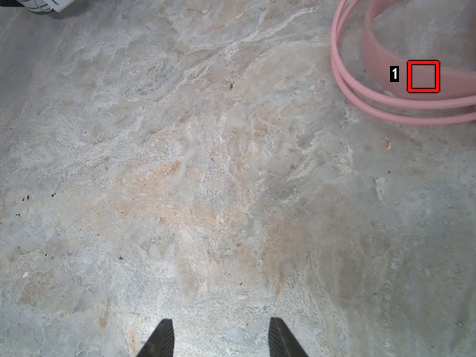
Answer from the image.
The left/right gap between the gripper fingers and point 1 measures 0.168 m to the right.
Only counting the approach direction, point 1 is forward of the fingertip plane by 0.139 m.
